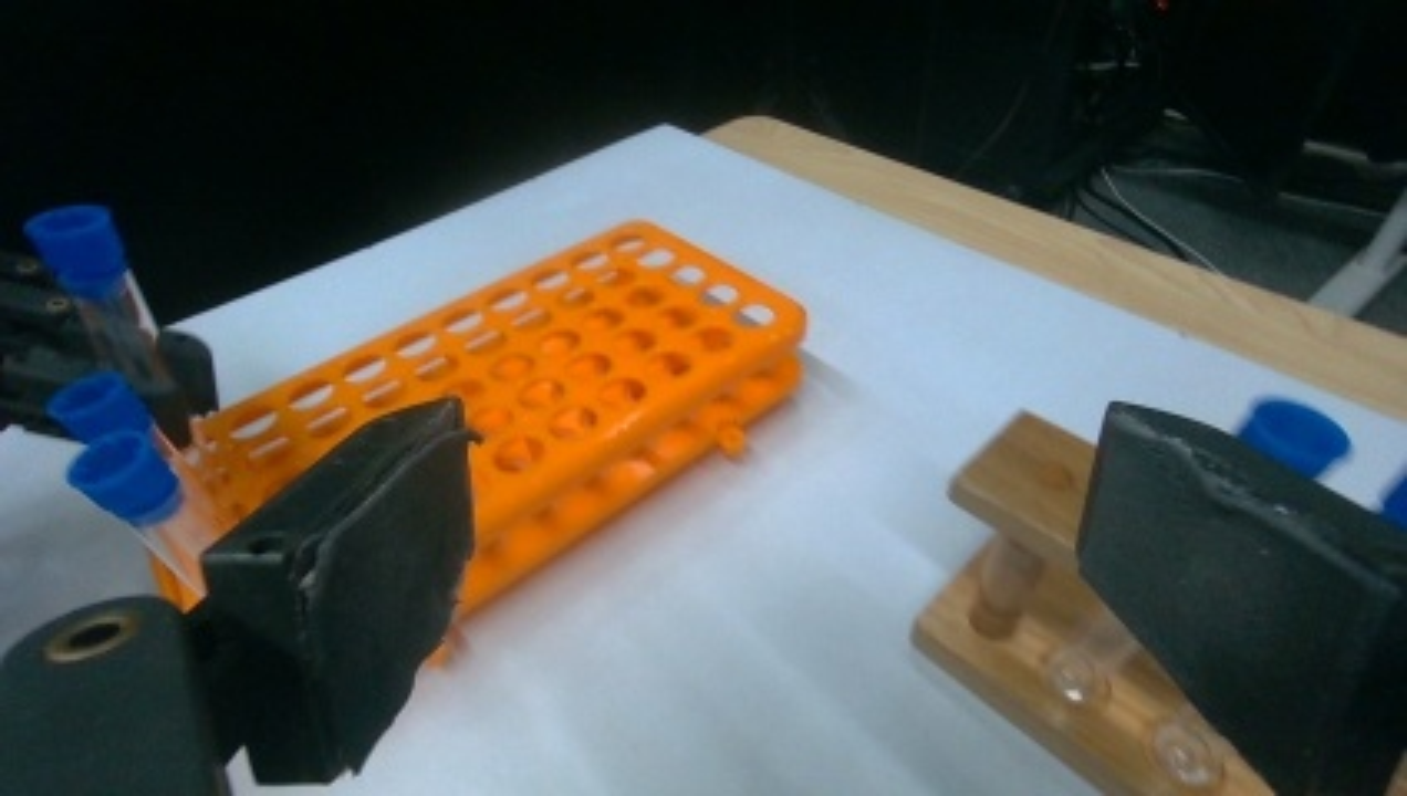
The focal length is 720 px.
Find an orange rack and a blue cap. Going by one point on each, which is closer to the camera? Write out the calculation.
Orange rack: at (612, 359), depth: about 28.6 cm
Blue cap: at (121, 472), depth: about 15.8 cm
Depths: 15.8 < 28.6
Closer to the camera: blue cap
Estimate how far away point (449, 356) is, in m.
0.30
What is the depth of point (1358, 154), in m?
1.68
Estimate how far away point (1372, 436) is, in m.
0.29
